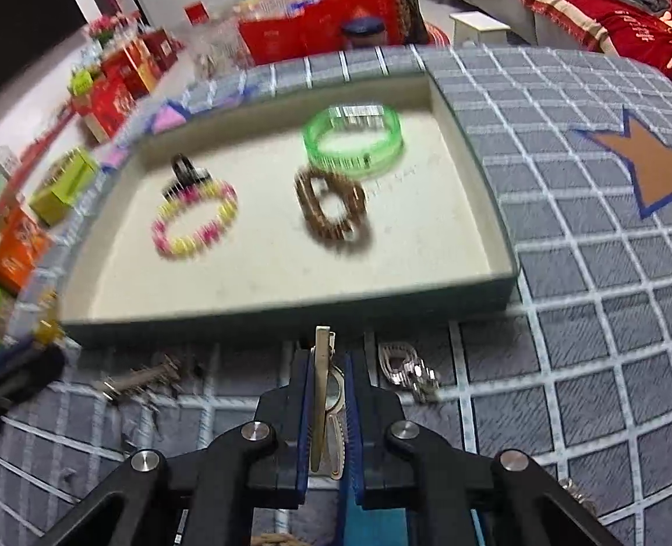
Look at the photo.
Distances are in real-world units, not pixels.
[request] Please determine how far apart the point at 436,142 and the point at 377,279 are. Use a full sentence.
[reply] The point at 377,279 lies at a distance from the point at 436,142 of about 12.8 cm.
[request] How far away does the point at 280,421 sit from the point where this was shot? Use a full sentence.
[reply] The distance between the lens and the point at 280,421 is 8.3 cm.
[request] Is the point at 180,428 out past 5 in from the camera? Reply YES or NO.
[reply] YES
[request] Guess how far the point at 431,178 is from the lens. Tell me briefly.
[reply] The point at 431,178 is at a depth of 22.9 cm.
